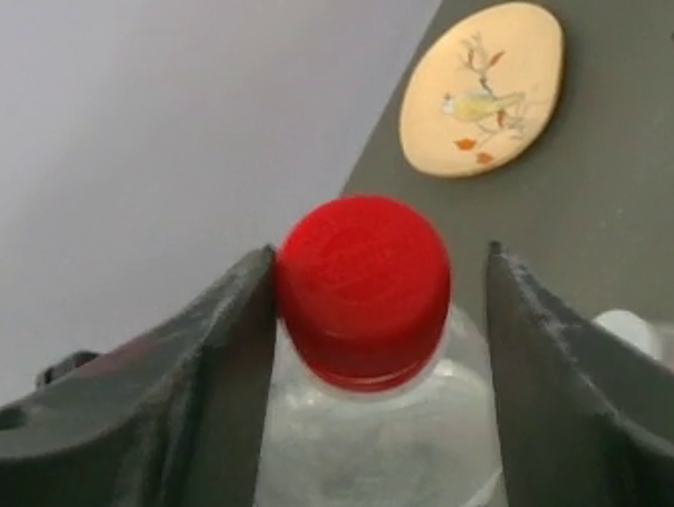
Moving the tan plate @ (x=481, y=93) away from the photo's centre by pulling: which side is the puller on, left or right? Right.
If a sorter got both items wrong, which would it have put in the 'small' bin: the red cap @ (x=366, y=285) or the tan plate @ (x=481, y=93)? The tan plate.
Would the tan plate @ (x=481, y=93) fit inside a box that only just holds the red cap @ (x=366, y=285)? No.
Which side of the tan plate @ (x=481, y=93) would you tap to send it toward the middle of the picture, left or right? Right.
